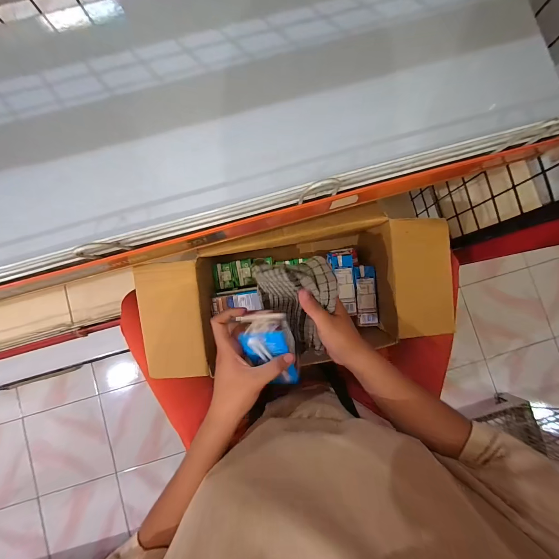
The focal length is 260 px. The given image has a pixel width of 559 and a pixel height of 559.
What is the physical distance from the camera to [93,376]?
1.05m

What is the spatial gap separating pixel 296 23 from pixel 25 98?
0.33m

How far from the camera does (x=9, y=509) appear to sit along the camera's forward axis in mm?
994

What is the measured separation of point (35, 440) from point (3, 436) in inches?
4.08

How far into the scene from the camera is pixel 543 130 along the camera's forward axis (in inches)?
11.18

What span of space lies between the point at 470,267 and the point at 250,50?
111.4 cm

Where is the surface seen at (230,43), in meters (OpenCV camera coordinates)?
(-0.059, -0.281, 0.316)

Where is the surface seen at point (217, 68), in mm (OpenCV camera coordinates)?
(-72, -246, 308)

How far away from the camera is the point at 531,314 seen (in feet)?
3.50

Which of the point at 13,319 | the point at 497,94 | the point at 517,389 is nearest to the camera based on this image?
the point at 497,94

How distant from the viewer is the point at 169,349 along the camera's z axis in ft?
1.40

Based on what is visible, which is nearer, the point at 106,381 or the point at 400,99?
the point at 400,99

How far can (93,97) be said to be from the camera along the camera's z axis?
31.1 centimetres

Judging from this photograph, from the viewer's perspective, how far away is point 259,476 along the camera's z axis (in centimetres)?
25.1

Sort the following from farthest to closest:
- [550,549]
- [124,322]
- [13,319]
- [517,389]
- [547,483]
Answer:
1. [517,389]
2. [13,319]
3. [124,322]
4. [547,483]
5. [550,549]

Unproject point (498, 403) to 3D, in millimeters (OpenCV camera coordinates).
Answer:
(831, 471, 1008)

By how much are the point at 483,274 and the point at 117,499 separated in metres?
1.68

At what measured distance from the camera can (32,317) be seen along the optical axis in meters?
0.68

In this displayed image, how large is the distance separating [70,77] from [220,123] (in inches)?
7.54

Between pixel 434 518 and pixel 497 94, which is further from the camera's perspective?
pixel 497 94

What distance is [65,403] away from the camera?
3.406ft

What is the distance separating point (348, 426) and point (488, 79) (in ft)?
1.40
